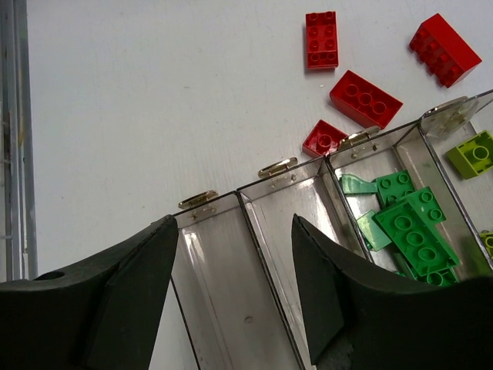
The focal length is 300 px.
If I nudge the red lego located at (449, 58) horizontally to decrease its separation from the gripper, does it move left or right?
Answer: left
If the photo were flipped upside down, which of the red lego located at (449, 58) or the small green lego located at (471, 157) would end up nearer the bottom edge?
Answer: the red lego
